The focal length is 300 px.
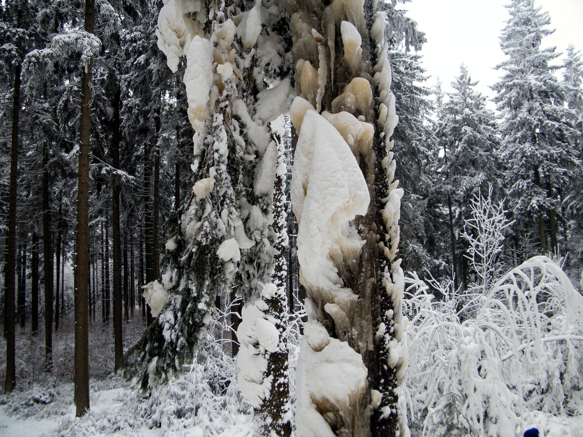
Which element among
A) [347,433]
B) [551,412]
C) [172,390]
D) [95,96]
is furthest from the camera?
[95,96]

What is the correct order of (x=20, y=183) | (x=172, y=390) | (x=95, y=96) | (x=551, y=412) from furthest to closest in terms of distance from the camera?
1. (x=20, y=183)
2. (x=95, y=96)
3. (x=172, y=390)
4. (x=551, y=412)

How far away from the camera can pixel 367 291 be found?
0.95 m

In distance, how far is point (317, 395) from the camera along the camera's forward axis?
35.9 inches

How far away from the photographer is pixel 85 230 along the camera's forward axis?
7863mm

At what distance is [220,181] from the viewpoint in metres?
1.25

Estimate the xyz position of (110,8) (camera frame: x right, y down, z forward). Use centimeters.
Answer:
(-489, -569, 816)

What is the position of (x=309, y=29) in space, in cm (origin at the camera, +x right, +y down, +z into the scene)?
(7, -70, 112)

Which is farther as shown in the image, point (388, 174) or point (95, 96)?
point (95, 96)

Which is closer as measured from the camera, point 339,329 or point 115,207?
point 339,329

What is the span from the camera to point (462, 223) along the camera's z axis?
61.8 ft

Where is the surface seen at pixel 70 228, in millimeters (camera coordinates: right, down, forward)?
(-13018, 607, 17766)

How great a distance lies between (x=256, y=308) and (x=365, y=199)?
11.2 feet

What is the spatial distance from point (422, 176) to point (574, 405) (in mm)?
10729

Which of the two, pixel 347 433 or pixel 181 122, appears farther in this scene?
pixel 181 122

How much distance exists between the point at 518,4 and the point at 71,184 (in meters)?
25.9

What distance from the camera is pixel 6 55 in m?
9.61

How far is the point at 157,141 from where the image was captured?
11812 mm

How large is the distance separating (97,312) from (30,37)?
2861cm

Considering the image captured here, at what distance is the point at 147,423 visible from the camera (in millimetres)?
7000

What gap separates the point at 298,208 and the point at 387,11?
35.3 feet

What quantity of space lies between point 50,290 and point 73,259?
844 centimetres

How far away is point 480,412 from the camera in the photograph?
308 cm
